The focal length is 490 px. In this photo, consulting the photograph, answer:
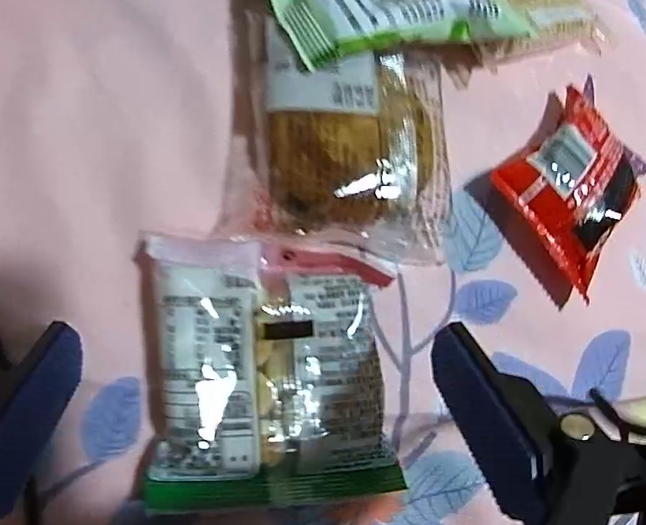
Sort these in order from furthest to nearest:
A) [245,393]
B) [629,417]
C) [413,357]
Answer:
[629,417]
[413,357]
[245,393]

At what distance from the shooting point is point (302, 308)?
0.13 metres

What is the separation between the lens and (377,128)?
139 millimetres

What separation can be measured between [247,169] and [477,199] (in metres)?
0.09

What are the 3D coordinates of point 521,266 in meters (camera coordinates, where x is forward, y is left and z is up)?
(0.177, -0.077, -0.003)

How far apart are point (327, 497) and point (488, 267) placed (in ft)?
0.32

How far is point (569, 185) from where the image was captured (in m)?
0.17

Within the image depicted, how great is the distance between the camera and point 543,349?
171 millimetres

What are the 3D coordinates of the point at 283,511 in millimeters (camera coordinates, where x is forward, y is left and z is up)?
(132, 9, -76)

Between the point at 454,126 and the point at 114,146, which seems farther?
the point at 454,126

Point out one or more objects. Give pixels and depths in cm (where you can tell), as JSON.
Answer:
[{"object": "red packet", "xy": [564, 184], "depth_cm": 16.9}, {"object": "clear cake packet", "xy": [348, 141]}]

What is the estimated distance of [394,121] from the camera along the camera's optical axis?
14.1 centimetres

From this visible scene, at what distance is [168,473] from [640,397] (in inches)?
7.89

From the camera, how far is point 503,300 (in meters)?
0.17

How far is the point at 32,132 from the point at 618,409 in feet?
0.83

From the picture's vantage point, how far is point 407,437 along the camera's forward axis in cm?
14.9

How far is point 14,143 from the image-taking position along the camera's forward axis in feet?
0.42

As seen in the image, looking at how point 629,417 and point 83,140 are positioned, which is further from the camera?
point 629,417
